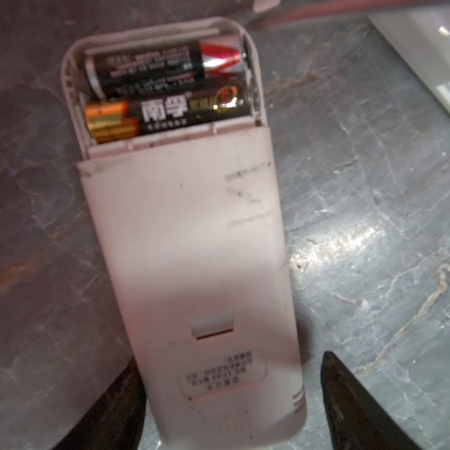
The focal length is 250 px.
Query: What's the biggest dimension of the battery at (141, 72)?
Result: 0.042 m
